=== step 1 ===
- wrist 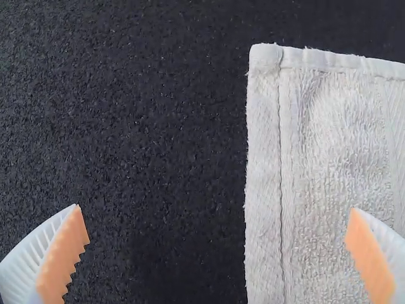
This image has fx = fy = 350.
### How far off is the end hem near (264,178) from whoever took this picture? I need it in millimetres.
approx. 134 millimetres

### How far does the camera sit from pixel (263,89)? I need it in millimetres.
approx. 142 millimetres

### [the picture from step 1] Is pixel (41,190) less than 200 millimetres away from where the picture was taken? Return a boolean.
true

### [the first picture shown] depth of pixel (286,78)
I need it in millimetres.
approx. 143 millimetres

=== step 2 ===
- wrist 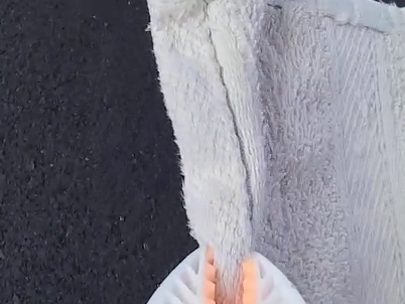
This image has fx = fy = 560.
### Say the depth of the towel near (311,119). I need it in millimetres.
approx. 140 millimetres

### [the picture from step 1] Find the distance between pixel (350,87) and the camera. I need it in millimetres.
approx. 143 millimetres

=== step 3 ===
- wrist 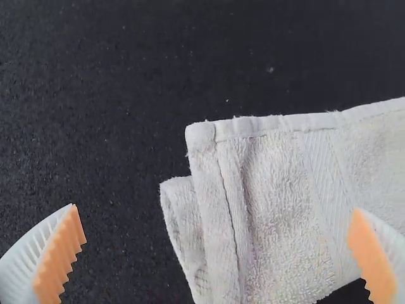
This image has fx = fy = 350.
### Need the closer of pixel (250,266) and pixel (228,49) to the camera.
pixel (250,266)

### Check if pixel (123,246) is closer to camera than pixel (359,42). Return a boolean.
true

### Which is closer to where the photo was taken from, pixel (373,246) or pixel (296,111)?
pixel (373,246)

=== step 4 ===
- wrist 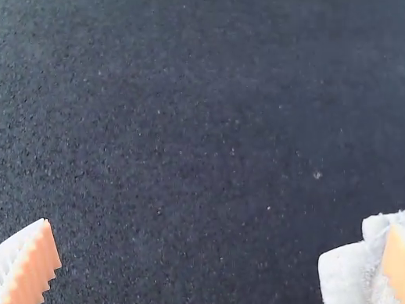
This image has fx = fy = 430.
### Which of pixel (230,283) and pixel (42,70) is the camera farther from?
pixel (42,70)

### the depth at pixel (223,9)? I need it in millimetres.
approx. 289 millimetres

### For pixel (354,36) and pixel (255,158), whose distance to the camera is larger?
pixel (354,36)

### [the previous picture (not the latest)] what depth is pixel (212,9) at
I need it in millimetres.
approx. 215 millimetres

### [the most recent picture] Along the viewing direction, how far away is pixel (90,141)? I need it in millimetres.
approx. 237 millimetres

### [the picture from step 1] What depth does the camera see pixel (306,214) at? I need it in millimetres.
approx. 131 millimetres

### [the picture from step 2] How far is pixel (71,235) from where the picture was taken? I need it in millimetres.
approx. 146 millimetres

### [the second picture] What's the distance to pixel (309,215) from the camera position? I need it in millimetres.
approx. 136 millimetres

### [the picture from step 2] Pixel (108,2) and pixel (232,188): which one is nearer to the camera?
pixel (232,188)

